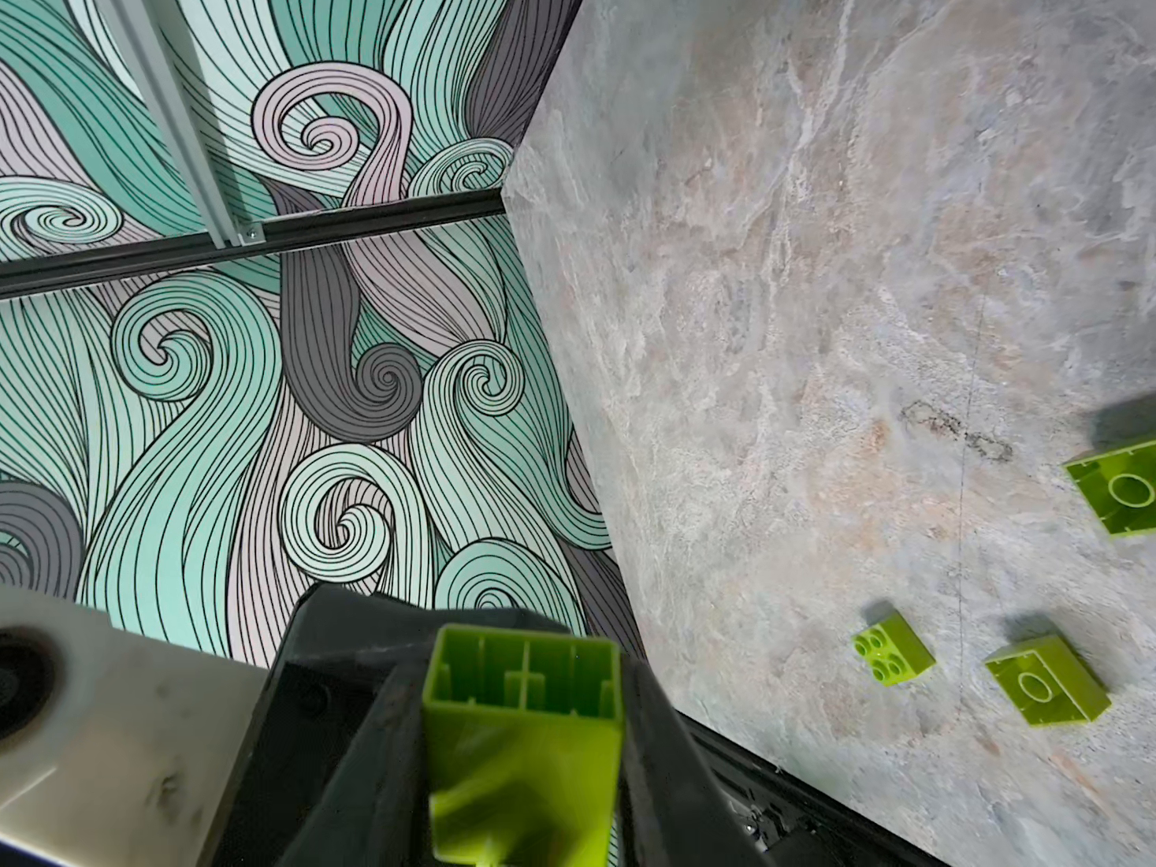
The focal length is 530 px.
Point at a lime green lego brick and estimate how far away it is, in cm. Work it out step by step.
Position in the image: (1046, 681)
Opposite edges: (1016, 707), (1079, 659)
Apparent size = √((1079 − 1016)² + (707 − 659)²) = 79 px
Real size ≈ 3.8 cm
Depth = focal length × real size / apparent size = 530 × 3.8 / 79 = 25.5 cm
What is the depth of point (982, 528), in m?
0.286
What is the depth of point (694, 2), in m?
0.366
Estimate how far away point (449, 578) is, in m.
0.722
